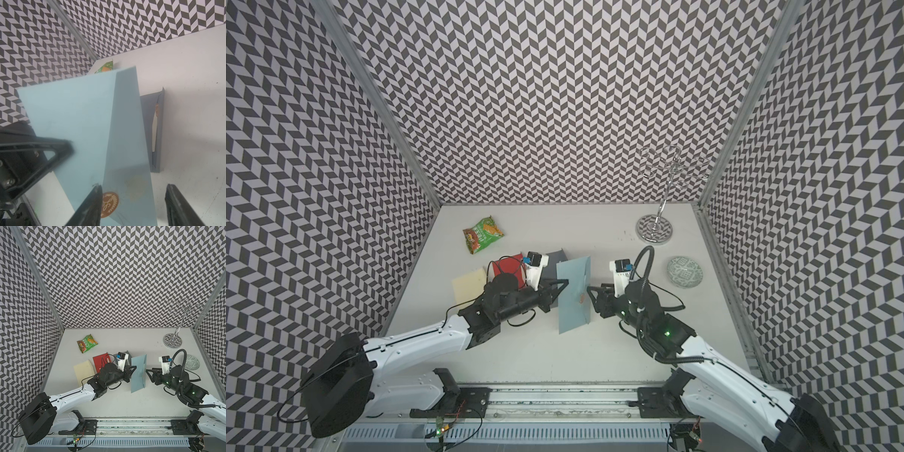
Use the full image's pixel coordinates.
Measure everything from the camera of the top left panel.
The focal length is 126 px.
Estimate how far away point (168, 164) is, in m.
0.258
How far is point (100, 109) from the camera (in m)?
0.105
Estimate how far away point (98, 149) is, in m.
0.120
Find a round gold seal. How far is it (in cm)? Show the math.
Pixel: (109, 203)
Endpoints: (109, 215), (111, 191)
Size in the image = sqrt((111 - 109)^2 + (215 - 191)^2) = 24 px
Physical size ≈ 2.4 cm
Depth = focal length * physical size / size in the image = 126 * 2.4 / 24 = 12.6 cm
